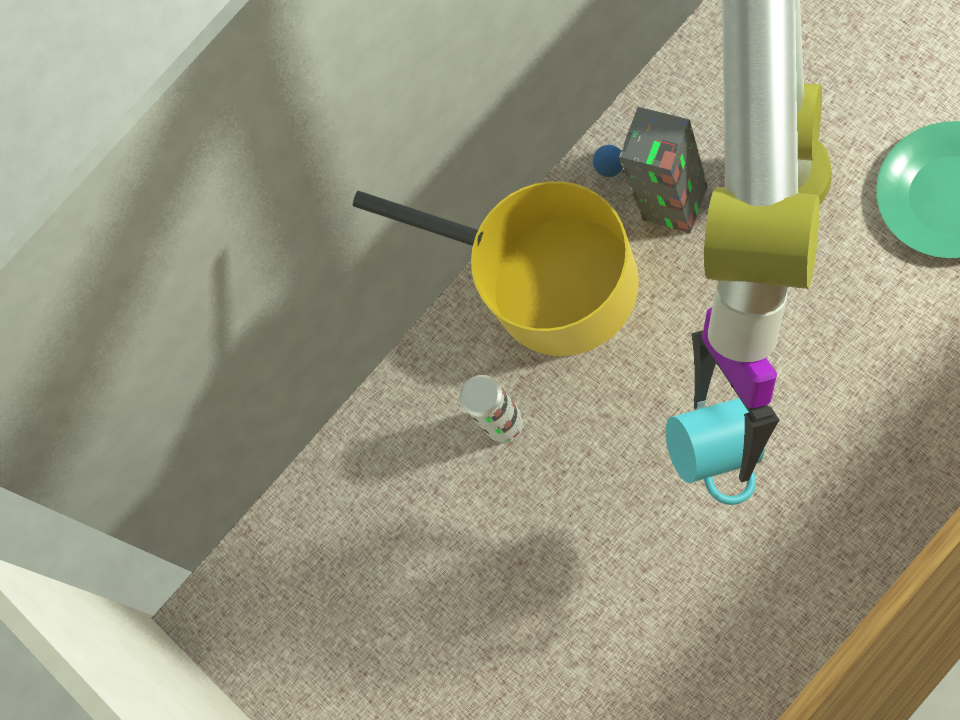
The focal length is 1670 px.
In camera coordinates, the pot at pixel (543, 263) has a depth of 221 cm.
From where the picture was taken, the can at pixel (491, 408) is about 203 cm away.
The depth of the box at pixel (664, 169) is 199 cm.
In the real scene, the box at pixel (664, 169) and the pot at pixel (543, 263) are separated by 28 cm, point to point.
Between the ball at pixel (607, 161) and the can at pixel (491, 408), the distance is 39 cm.
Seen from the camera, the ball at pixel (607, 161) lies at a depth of 219 cm.
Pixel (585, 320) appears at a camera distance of 206 cm.
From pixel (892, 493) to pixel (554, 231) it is 56 cm.
